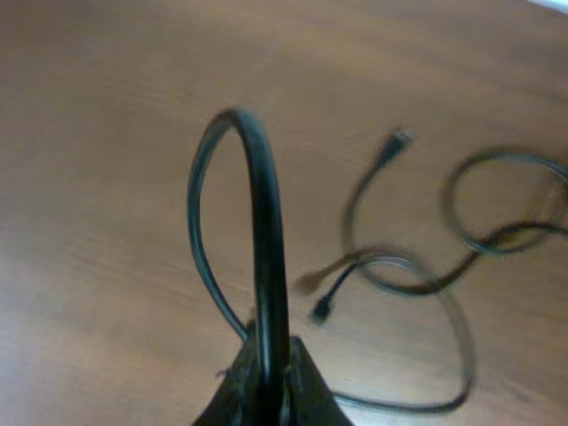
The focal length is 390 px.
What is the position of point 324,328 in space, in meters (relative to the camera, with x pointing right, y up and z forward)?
(0.040, -0.113, 0.377)

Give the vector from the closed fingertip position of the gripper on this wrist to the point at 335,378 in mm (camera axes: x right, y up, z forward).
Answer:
(52, -126, 279)

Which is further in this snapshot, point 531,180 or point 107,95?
point 531,180

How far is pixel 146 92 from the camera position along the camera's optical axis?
15.01 inches

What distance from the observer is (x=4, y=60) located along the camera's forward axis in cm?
37.0

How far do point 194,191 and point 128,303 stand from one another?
0.12 m

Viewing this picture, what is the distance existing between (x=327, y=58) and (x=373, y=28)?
2.45 inches

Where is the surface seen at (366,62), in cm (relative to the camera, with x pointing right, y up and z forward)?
(8.7, 16.0, 40.8)

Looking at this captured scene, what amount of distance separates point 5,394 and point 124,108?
0.946 ft

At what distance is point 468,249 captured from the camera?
400 mm

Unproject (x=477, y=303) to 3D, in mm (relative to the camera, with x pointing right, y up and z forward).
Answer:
(199, -93, 395)

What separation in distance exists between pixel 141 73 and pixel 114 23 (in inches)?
2.38

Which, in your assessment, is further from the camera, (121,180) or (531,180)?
(531,180)

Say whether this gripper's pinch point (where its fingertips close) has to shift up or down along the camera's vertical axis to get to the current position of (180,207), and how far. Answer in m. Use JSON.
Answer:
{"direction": "up", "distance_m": 0.040}

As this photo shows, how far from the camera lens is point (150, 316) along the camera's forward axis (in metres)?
0.36

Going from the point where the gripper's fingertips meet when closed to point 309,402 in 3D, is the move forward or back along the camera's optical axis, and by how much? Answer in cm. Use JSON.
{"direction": "back", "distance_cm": 3.4}

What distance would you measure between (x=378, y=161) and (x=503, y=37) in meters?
0.21

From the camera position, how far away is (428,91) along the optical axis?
0.41 m

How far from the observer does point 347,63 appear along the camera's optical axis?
0.41 m

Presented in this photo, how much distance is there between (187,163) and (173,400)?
0.23 m

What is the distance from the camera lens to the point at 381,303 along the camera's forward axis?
0.39 meters

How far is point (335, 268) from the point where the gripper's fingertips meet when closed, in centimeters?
29.4

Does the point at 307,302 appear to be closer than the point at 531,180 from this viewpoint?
Yes

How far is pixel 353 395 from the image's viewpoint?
14.72 inches

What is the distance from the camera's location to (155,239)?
36.9 centimetres
